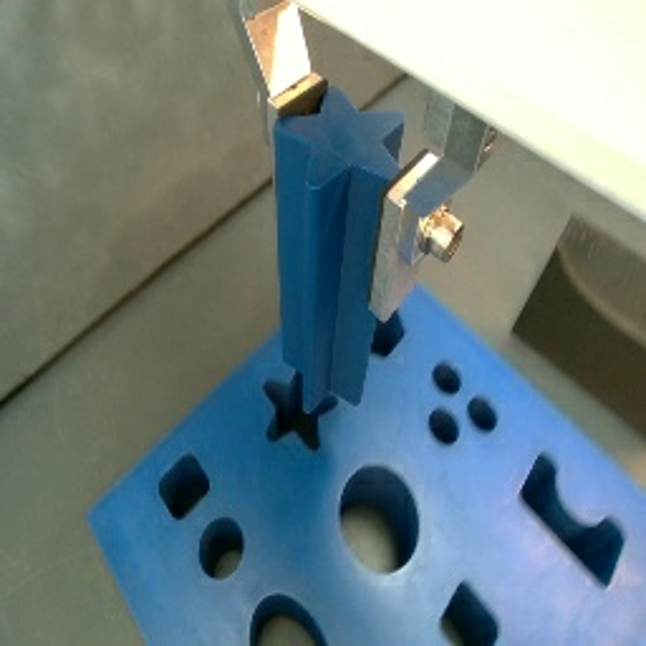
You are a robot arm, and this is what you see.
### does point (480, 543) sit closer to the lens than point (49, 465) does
yes

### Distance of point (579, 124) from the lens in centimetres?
The depth of point (579, 124) is 6.9 centimeters.

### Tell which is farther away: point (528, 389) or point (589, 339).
Between point (528, 389) and point (589, 339), the object deeper in the scene is point (589, 339).

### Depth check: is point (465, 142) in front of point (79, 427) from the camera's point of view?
yes

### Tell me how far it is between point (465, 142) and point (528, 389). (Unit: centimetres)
The real-world distance between point (465, 142) and point (528, 389) is approximately 19.5 centimeters.

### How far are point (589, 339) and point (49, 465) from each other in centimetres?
The distance of point (589, 339) from point (49, 465) is about 39.3 centimeters.

